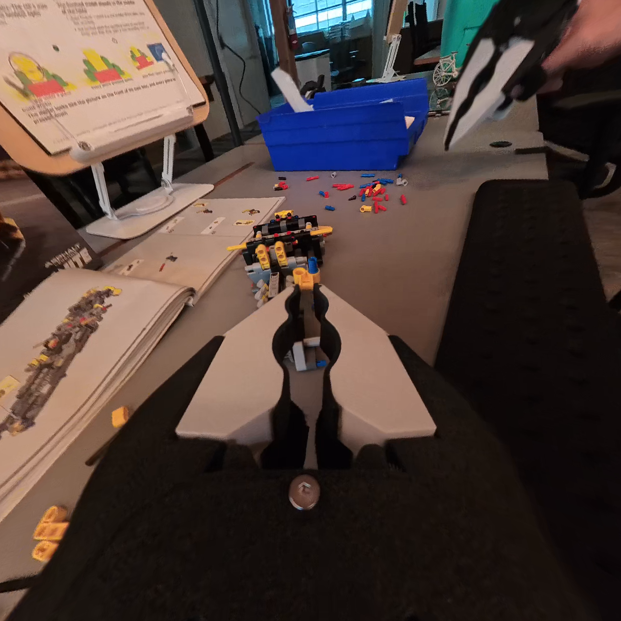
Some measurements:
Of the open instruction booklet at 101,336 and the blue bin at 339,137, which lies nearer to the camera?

The open instruction booklet.

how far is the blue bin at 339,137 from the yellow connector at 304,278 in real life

18 inches.

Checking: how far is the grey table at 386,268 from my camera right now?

11 inches.

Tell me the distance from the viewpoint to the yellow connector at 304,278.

6 inches.

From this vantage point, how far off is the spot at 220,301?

11 inches.

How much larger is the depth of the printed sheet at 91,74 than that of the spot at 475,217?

3 inches.

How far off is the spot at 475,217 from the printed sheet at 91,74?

22 inches.

